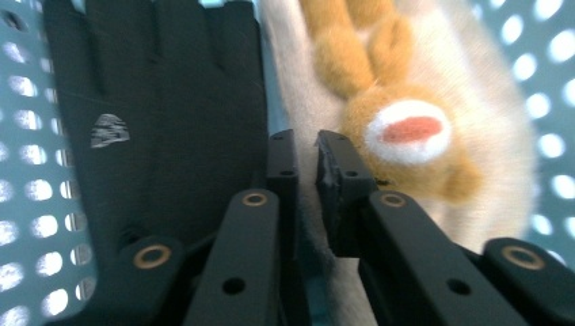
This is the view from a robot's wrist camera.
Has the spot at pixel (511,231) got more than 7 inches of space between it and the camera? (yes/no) No
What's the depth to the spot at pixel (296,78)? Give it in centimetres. Somewhere near 11.7 centimetres.
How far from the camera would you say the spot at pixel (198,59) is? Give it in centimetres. Maybe 12.2 centimetres.
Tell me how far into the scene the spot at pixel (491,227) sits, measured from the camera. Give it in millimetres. Roughly 101 millimetres from the viewpoint.
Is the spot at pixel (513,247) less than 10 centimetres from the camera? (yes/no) Yes
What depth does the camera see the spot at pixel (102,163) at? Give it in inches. Around 4.7 inches.
